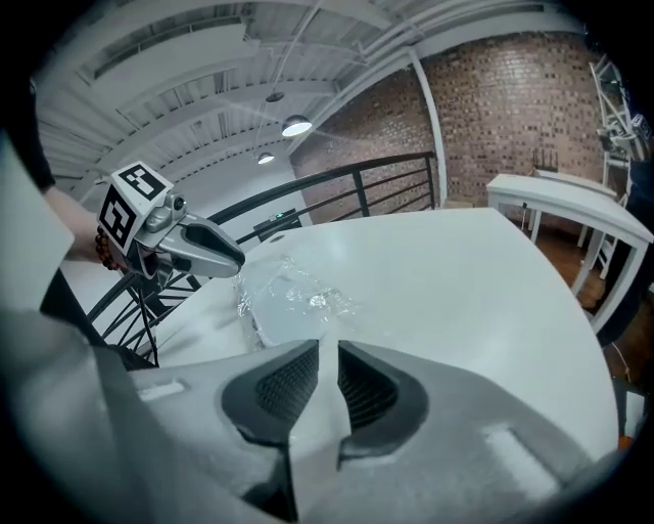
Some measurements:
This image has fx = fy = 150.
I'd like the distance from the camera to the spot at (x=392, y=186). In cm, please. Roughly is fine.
259 centimeters
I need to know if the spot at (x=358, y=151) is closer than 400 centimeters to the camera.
yes
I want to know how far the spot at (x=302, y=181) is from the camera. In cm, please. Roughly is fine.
104 centimeters
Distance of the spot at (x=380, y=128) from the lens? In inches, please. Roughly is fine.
82 inches
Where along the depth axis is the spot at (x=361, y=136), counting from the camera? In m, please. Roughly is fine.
2.48 meters
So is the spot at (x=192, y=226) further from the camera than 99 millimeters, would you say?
yes
